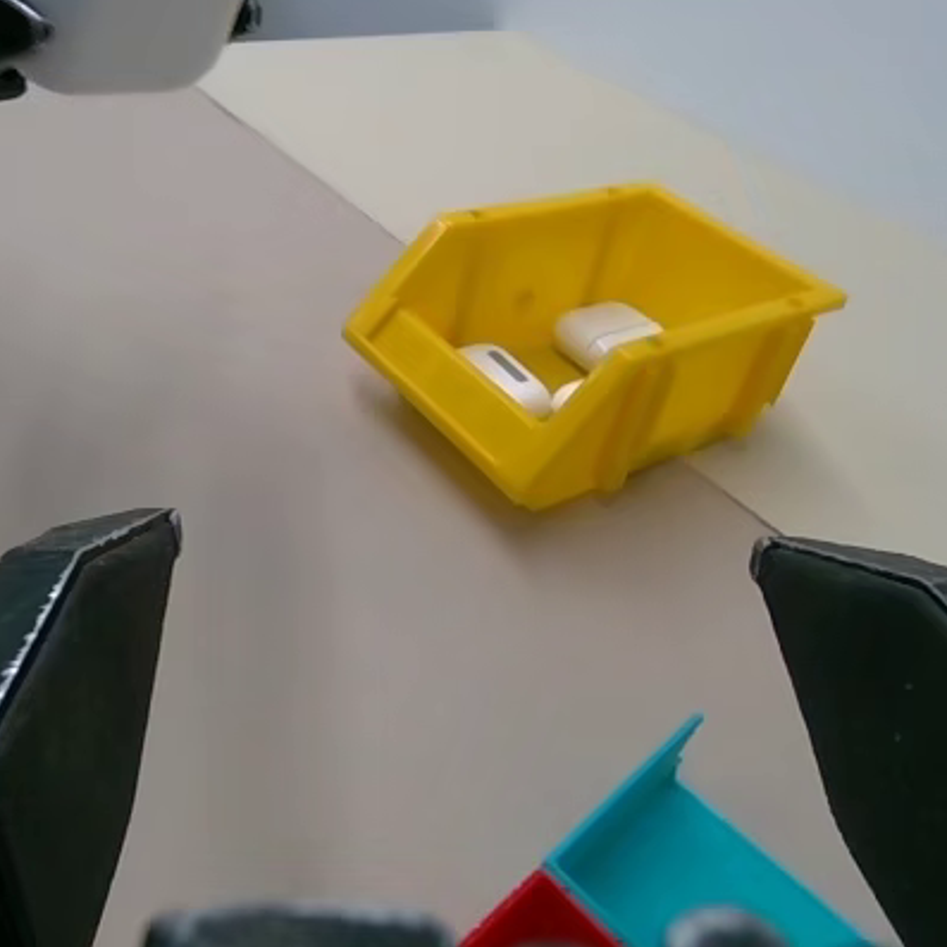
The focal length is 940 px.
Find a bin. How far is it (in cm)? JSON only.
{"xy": [490, 275], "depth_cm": 41.4}
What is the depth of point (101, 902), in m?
0.074
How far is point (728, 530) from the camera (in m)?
0.362
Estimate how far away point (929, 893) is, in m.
0.072
